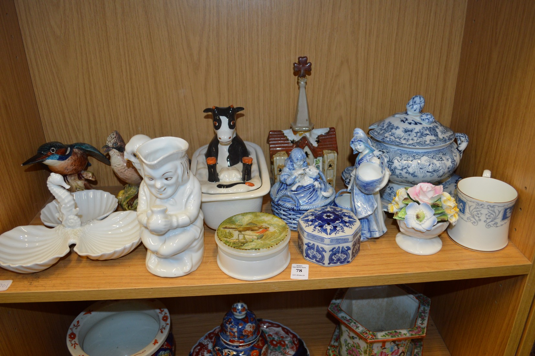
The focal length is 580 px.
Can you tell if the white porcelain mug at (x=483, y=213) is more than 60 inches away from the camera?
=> no
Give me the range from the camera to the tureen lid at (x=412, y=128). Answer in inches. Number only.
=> 33.3
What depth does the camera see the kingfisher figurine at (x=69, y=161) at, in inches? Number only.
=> 34.9
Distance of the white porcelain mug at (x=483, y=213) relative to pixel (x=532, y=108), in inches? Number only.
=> 6.0
